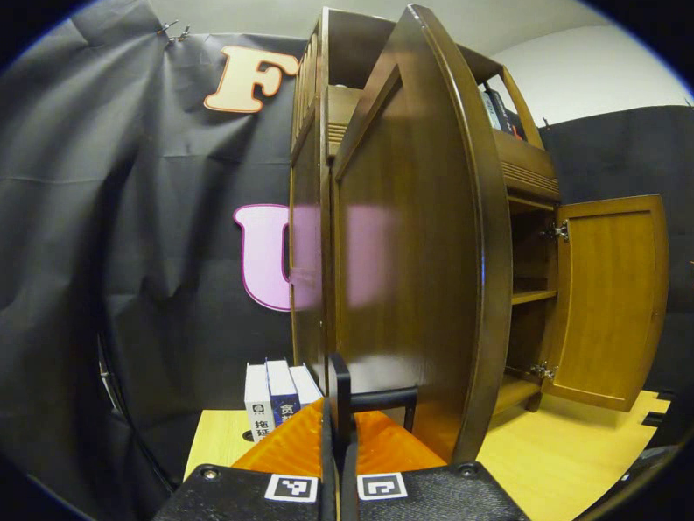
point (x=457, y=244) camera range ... 10.5 cm
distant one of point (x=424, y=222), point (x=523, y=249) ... point (x=523, y=249)
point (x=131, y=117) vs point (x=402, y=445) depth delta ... 29.4 cm
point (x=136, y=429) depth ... 35.9 cm
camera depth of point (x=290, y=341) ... 67.1 cm
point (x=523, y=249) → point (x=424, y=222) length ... 62.6 cm
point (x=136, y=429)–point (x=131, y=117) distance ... 75.5 cm
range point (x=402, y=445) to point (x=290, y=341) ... 63.0 cm
